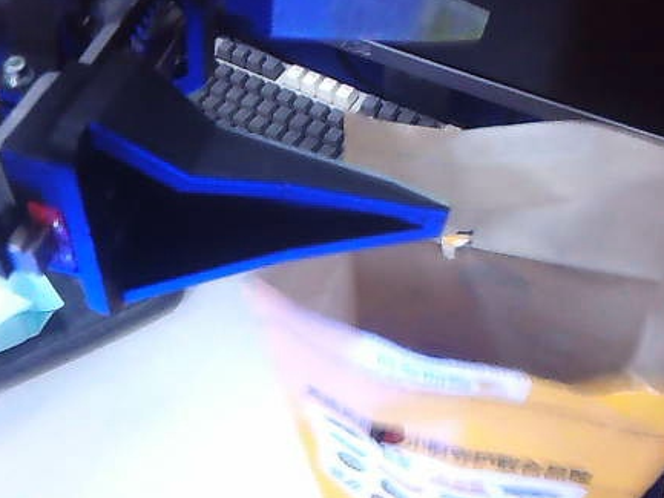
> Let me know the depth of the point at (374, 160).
286 mm.
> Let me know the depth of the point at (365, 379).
240 mm.
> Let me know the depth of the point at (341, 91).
649 mm.
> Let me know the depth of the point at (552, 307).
338 mm.
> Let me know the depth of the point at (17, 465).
487 mm.
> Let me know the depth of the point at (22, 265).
147 mm.
